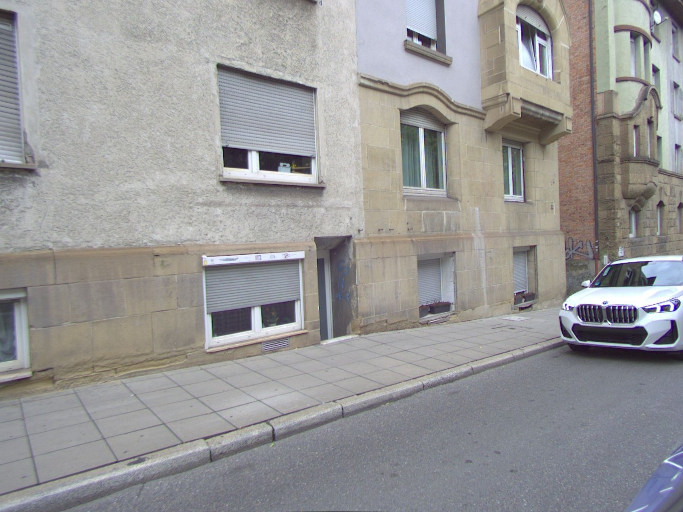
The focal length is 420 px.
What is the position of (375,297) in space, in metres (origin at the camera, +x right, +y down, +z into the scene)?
(0.66, 0.76, 8.24)

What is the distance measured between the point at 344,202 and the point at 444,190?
350cm

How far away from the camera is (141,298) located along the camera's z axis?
5501mm

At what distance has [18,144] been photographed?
15.8 feet

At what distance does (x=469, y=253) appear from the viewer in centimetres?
1030

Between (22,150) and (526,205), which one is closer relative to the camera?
(22,150)

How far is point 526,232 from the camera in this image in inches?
481

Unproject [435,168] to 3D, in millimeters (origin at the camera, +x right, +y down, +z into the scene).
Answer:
(2592, -2307, 11643)

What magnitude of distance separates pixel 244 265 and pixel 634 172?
17453mm

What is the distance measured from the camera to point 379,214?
8493 millimetres

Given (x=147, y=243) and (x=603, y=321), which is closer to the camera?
(x=147, y=243)

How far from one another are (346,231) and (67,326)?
4559mm

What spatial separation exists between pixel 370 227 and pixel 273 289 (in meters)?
2.46

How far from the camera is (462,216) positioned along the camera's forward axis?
10262 millimetres

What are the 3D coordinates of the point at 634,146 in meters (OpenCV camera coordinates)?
(11.81, -4.27, 17.18)

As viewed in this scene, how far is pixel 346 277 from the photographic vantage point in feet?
27.0

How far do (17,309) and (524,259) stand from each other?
12168 mm

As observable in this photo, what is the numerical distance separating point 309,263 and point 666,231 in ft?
74.5

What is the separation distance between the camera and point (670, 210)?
21.8 metres

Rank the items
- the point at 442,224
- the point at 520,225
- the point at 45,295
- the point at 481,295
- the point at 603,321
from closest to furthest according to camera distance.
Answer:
the point at 45,295 < the point at 603,321 < the point at 442,224 < the point at 481,295 < the point at 520,225

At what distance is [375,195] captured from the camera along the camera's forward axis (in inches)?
331

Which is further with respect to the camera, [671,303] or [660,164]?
[660,164]

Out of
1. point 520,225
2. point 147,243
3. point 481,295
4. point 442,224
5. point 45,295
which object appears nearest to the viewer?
point 45,295
